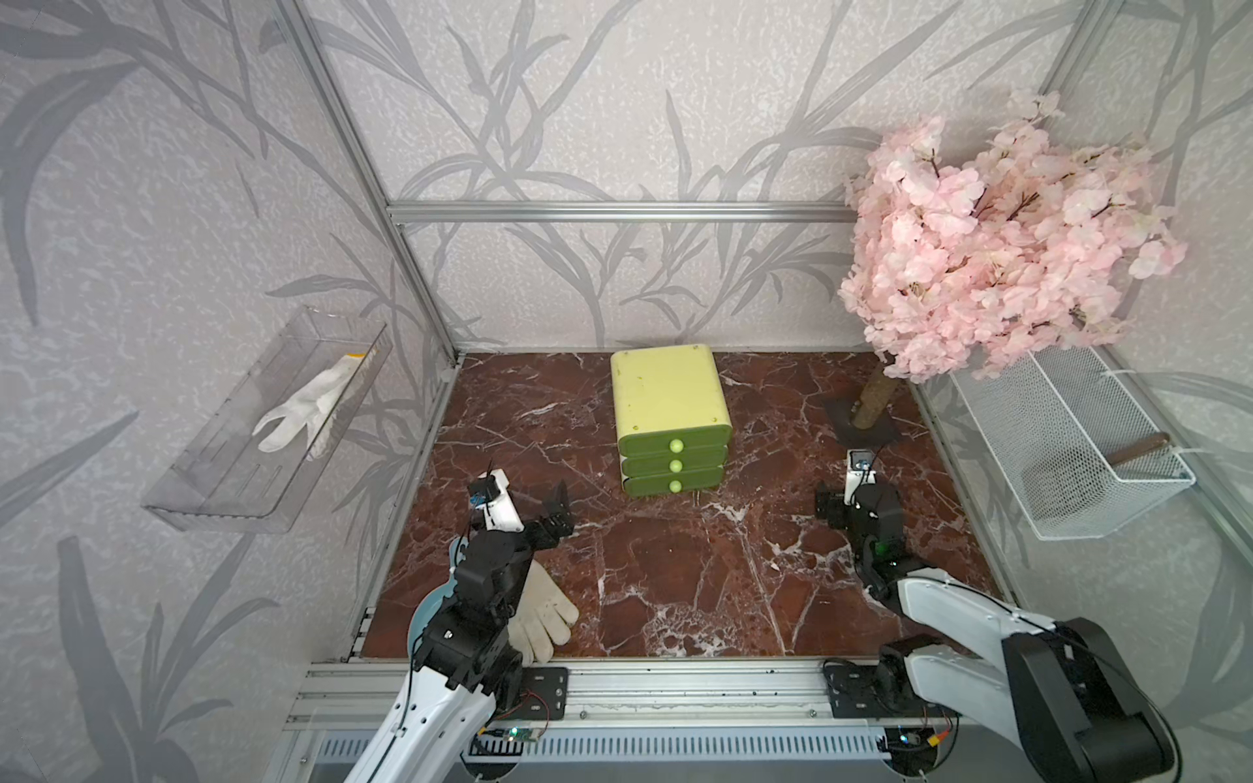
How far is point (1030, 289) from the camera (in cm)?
61.1
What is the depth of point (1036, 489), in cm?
88.0
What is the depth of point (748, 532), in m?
0.926
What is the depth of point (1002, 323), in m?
0.681
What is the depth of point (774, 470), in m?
1.021
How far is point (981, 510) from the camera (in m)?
1.003
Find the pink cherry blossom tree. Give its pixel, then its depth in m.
(968, 256), 0.680 m
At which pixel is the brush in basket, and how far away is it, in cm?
(1064, 489), 87.0 cm
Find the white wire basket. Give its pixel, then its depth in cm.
(1071, 440), 64.1 cm
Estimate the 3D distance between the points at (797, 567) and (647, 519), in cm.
29.2
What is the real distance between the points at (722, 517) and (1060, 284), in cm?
63.8
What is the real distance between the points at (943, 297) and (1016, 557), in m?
0.573
